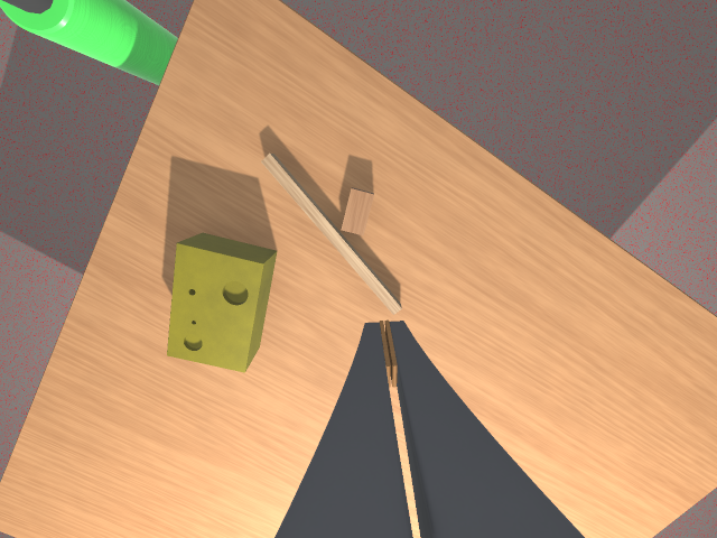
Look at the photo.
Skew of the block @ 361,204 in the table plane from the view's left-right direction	76 degrees
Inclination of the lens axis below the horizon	73 degrees
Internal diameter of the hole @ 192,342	2.4 centimetres
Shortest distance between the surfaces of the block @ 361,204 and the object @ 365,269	0.7 centimetres
